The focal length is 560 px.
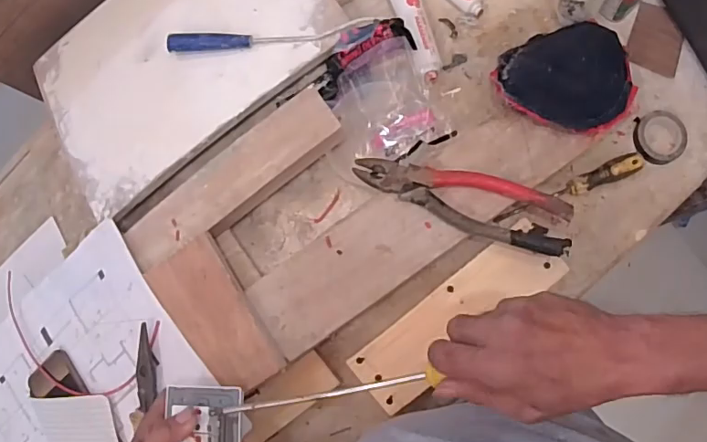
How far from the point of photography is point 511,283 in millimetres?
588

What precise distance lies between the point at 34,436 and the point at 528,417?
0.607 metres

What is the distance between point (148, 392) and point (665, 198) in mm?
637

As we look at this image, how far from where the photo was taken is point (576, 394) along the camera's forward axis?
33.9 centimetres

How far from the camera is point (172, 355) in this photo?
1.926 ft

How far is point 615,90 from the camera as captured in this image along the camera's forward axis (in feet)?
1.821

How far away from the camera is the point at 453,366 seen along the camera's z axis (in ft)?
1.187

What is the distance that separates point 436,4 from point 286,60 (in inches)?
8.07

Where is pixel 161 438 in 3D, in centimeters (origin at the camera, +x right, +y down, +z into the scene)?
(-16.9, 18.0, 42.9)

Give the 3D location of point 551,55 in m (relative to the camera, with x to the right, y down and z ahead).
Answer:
(0.224, -0.192, 0.597)

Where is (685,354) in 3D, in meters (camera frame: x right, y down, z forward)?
(0.212, 0.092, 0.314)

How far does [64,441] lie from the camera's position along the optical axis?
1.915 feet

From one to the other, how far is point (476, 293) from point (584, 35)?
32.8cm

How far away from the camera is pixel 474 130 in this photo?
59.8 cm

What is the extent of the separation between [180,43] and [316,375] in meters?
0.427

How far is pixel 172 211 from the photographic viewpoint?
63.5cm

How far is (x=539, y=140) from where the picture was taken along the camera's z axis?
58.2 centimetres
